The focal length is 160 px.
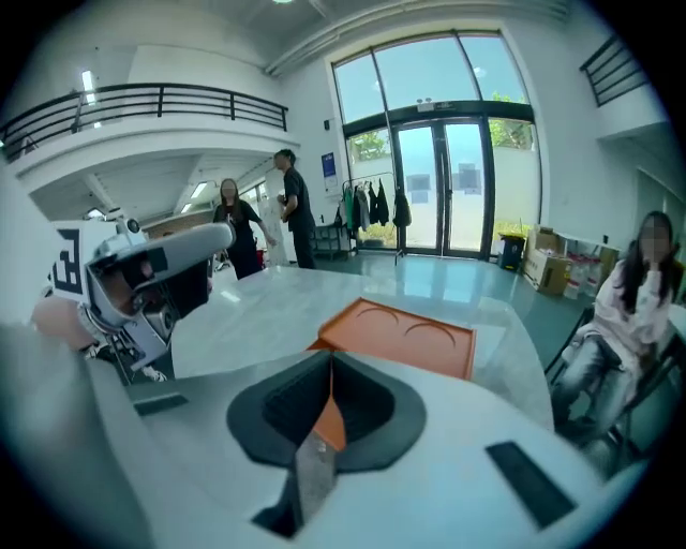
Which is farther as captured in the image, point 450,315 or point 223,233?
point 450,315

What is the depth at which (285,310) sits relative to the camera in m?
0.506

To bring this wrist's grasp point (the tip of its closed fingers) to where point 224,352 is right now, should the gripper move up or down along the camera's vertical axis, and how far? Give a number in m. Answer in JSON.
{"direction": "down", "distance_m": 0.147}

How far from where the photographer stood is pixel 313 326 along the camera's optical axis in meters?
0.417

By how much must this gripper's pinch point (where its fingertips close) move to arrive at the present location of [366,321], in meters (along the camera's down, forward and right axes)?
(0.036, 0.192, 0.067)

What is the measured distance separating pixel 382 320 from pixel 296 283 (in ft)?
1.543

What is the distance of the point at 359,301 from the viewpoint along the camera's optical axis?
35.7cm

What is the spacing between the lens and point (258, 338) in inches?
15.44

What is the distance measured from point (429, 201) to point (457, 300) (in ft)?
8.888

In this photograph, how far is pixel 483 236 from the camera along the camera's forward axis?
2.113 meters

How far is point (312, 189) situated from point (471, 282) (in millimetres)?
3285

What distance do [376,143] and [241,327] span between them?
11.029 feet

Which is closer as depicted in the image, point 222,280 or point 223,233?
point 223,233

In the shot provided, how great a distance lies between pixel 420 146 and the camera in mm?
2083

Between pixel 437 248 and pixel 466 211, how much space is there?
81.1cm

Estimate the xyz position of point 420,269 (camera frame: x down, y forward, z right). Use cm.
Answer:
(-7.7, 236.9, 135.8)

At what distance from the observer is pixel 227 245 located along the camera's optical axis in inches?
4.93

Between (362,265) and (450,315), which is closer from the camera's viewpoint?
(450,315)

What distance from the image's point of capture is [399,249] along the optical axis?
302.4 cm

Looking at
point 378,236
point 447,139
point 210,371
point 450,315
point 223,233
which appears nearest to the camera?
point 223,233

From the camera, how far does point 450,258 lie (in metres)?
2.555

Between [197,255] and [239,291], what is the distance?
677mm

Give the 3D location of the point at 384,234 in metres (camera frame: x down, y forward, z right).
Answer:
(-0.812, 3.128, 1.004)

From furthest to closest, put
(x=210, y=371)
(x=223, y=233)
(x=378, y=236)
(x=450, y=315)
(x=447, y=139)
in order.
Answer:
(x=378, y=236), (x=447, y=139), (x=450, y=315), (x=210, y=371), (x=223, y=233)

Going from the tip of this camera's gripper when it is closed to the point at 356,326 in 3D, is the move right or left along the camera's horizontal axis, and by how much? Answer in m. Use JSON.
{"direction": "right", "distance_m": 0.047}

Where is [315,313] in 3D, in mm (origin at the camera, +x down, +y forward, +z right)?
(116, 470, -55)

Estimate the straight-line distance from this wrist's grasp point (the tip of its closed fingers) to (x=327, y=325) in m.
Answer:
0.181
